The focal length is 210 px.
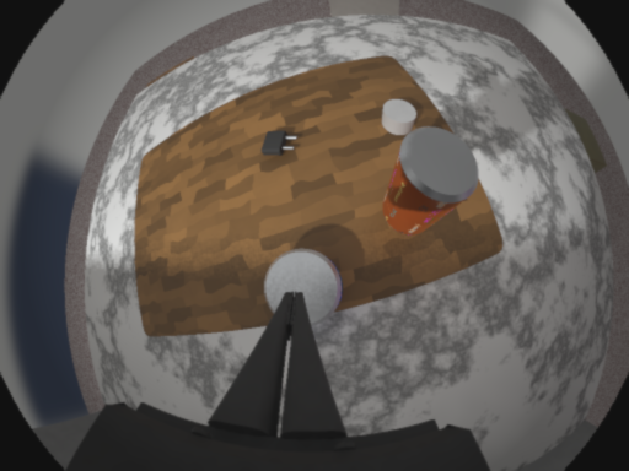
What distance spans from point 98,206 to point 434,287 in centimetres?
82.7

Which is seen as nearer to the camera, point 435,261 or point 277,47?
point 435,261

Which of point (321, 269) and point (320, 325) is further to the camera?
point (320, 325)

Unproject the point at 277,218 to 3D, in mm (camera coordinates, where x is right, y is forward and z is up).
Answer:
(-49, 274, 22)

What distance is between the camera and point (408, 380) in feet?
0.666

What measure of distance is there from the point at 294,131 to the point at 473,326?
37.2 centimetres

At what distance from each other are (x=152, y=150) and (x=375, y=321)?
22.16 inches

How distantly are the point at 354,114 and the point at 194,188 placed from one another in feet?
0.934

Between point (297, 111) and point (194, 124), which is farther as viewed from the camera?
point (194, 124)

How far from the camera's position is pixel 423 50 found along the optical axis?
0.297 m

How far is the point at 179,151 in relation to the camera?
0.346 metres

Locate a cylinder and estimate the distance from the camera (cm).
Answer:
(398, 117), 24.1 cm

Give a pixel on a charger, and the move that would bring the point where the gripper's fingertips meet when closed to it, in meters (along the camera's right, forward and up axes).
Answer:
(275, 142), offset (-0.044, 0.162, 0.169)

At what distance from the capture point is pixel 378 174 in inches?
10.25

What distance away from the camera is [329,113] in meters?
0.294

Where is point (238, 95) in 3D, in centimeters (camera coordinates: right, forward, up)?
(-15.3, 34.8, 28.5)

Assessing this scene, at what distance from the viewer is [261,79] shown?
0.347m

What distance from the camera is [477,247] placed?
0.218m

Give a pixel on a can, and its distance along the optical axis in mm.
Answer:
[307, 280], 216 mm

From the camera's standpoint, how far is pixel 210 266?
0.280m
